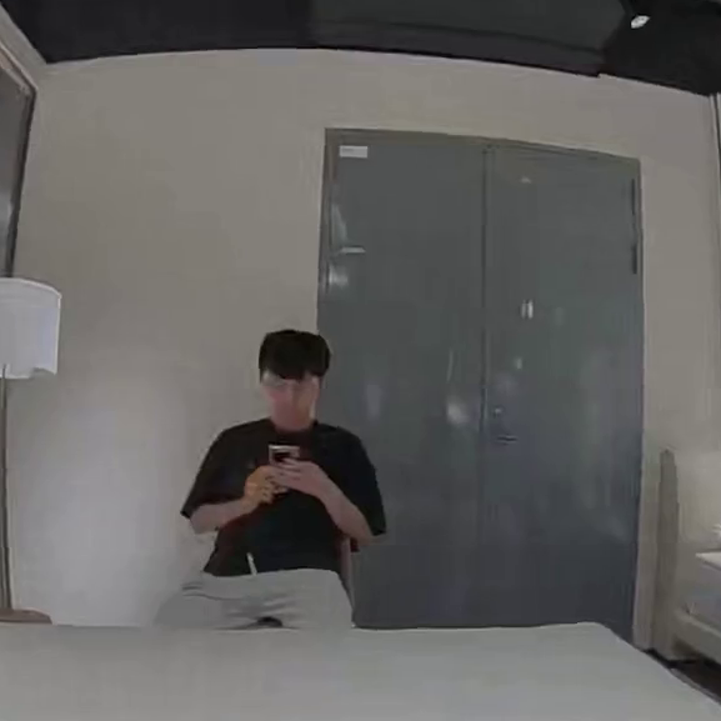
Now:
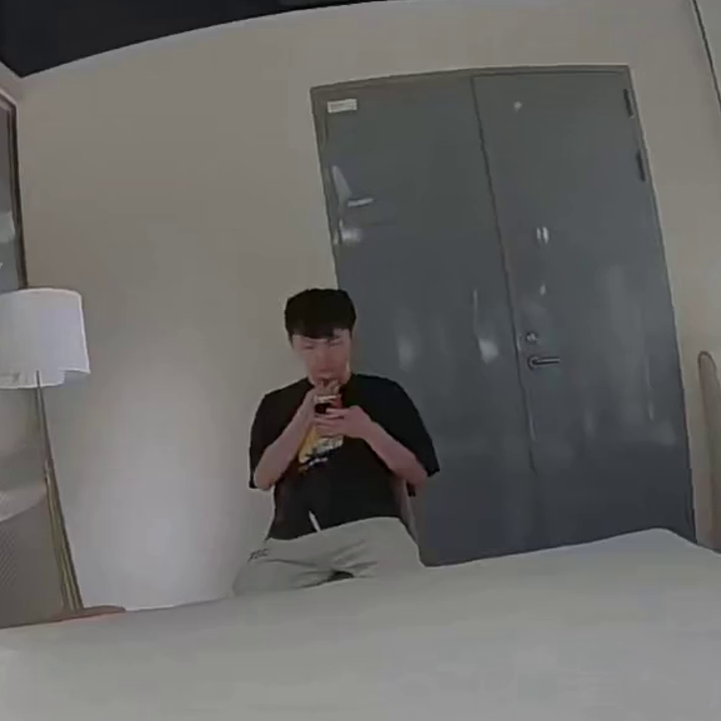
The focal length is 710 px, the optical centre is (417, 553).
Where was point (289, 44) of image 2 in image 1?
[312, 81]
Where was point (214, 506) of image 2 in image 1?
[154, 530]
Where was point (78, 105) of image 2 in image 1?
[98, 102]
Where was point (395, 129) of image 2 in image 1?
[401, 183]
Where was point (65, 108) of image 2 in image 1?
[85, 102]
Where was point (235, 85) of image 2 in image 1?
[253, 112]
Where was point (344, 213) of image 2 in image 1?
[335, 256]
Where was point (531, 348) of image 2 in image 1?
[497, 421]
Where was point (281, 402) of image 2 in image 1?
[239, 439]
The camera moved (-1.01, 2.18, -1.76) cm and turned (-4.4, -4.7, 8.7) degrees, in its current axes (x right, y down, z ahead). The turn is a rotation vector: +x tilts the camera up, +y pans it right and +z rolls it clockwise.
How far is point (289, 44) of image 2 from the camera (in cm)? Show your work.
Match in image 1: (312, 81)
Lens distortion: too large to triangulate
Estimated depth ~ 262.8 cm
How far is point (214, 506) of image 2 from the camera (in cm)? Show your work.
Match in image 1: (154, 530)
Lens distortion: too large to triangulate
Estimated depth ~ 296.7 cm
